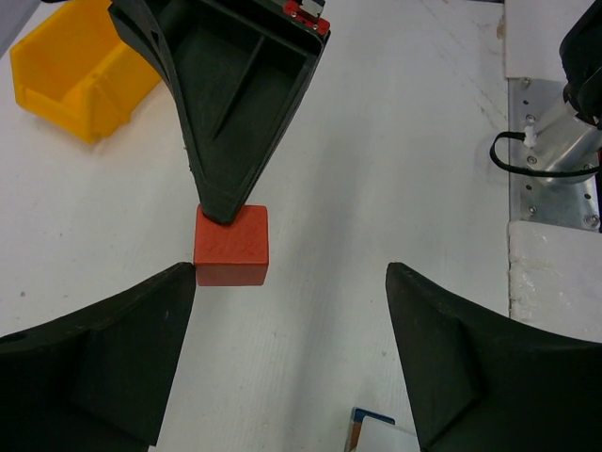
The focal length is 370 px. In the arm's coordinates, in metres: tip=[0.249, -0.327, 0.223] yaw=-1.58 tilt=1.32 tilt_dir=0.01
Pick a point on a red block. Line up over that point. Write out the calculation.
Red block: at (232, 247)
Where the gripper would land: (313, 361)
Error right in the picture: about -0.021 m
Error up in the picture: about 0.016 m
Picture right, in the arm's axes = (cos(yaw), sin(yaw)) = (cos(-1.58), sin(-1.58)) = (-0.009, -1.000)
Picture up, in the arm's axes = (-sin(yaw), cos(yaw)) = (1.000, -0.009)
Move = error right * picture right + error up * picture up = -0.021 * (-0.009, -1.000) + 0.016 * (1.000, -0.009) = (0.016, 0.021) m
New position = tip + move = (0.249, -0.327) + (0.016, 0.021) = (0.265, -0.306) m
Length of the move = sqrt(0.016^2 + 0.021^2) = 0.026 m
Already lined up (within 0.02 m)? 0.026 >= 0.02, so no
